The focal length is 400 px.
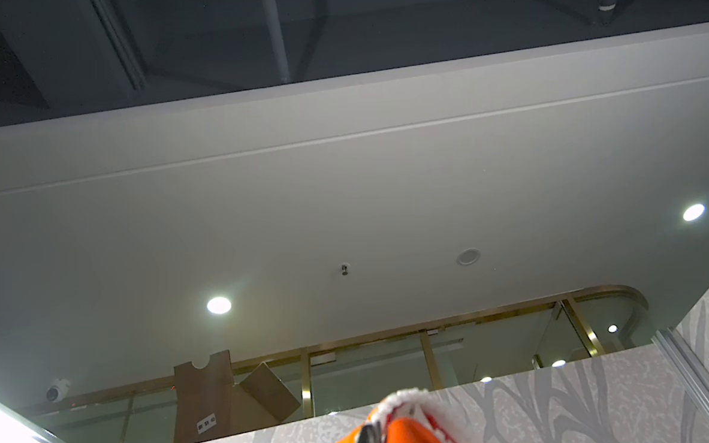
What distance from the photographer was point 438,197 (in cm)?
193.6

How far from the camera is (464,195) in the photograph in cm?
195.3

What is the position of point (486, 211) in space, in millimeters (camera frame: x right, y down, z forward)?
(693, -46, 2059)

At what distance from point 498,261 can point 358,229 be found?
3.046ft

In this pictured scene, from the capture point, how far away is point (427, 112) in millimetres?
1611

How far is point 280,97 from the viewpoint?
149.1cm

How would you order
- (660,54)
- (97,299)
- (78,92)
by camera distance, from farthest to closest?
(97,299) → (78,92) → (660,54)

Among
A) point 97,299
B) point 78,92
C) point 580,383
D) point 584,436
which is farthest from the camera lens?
point 97,299

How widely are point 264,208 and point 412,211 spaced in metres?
0.699

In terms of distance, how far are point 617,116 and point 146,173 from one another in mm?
2023

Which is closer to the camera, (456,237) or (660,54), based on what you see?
(660,54)

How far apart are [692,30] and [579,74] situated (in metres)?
0.494

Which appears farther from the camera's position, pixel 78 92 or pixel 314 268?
pixel 314 268

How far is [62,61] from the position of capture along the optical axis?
1665 mm

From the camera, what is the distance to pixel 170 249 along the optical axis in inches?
75.26

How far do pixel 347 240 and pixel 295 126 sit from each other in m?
0.666

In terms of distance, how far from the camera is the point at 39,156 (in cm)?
152.7

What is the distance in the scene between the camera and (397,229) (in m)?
2.042

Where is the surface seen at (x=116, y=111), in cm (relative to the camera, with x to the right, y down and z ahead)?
(-84.3, -36.9, 150.0)

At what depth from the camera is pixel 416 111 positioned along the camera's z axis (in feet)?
5.242

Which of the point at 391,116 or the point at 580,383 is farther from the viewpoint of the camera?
the point at 391,116

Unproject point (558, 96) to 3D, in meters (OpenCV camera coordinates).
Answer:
(0.866, -0.496, 1.645)

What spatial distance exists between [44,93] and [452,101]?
1.658 meters
